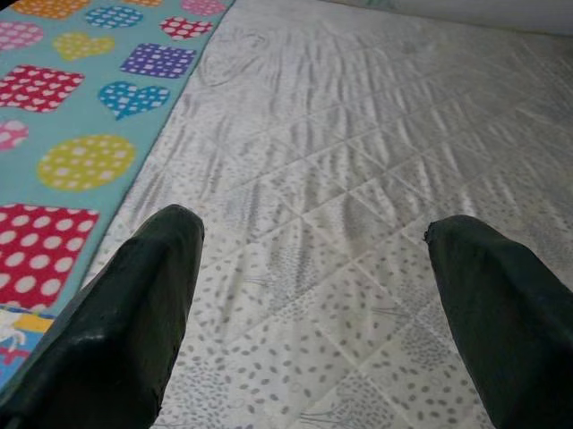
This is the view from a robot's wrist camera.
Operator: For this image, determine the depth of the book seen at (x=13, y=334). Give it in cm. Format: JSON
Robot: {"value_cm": 35.8}
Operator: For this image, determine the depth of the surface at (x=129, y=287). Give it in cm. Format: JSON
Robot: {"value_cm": 6.2}
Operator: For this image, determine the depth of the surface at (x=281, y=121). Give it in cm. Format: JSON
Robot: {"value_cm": 68.1}
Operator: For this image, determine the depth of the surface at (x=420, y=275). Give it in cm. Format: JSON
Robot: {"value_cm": 47.7}
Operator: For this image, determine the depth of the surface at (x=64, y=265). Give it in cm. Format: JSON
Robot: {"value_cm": 42.1}
